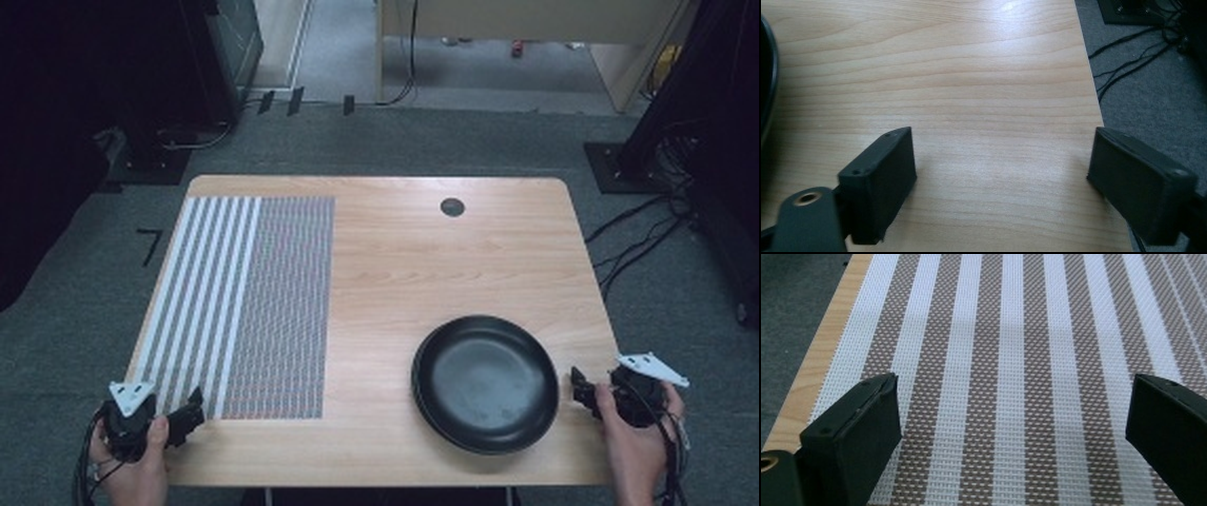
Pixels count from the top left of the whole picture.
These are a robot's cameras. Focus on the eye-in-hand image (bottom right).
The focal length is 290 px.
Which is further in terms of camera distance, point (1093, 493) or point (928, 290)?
point (928, 290)

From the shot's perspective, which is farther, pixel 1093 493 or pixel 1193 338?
pixel 1193 338

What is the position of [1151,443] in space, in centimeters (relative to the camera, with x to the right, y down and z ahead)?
(4.8, 1.8, 8.2)

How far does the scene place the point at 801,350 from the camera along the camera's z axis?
0.90 meters

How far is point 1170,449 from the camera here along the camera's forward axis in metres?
0.07

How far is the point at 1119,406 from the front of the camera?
11.7 cm

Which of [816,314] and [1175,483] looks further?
[816,314]

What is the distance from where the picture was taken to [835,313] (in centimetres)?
13.8

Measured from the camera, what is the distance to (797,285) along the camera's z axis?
3.393ft

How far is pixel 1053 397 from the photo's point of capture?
119 mm

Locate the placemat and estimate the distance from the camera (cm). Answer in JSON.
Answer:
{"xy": [1011, 313], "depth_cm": 14.0}

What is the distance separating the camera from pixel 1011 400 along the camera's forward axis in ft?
0.39

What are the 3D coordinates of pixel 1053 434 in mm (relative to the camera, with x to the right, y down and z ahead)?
(27, 21, 111)

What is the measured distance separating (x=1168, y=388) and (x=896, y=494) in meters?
0.09

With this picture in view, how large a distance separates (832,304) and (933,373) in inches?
2.59

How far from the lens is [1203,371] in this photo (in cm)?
12.6

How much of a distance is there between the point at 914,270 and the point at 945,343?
5.2 cm

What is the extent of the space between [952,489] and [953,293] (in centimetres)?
9.3
